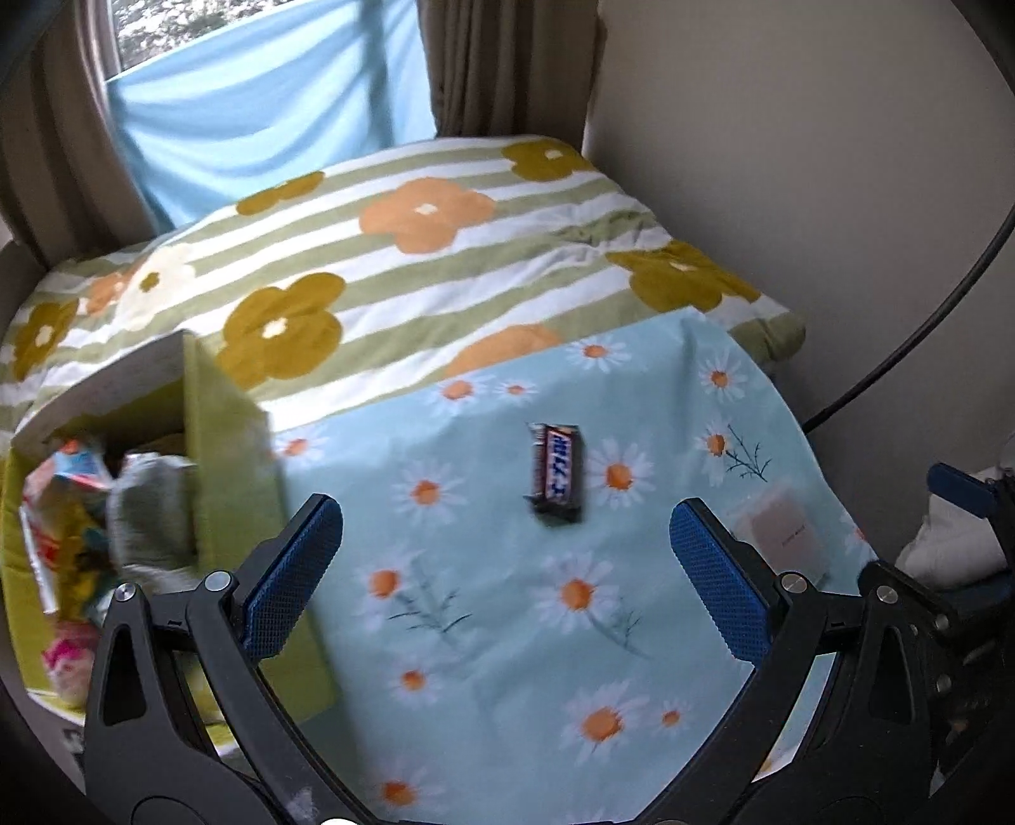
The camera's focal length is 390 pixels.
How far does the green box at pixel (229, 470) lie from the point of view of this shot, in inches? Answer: Approximately 7 inches
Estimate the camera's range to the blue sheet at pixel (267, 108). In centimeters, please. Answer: Approximately 84 centimeters
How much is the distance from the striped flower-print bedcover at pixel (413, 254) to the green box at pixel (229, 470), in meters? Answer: Approximately 0.61 meters
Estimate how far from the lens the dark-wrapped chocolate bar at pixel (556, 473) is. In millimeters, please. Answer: Approximately 272 millimeters
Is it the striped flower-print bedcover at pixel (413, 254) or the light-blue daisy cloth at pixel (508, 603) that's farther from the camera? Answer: The striped flower-print bedcover
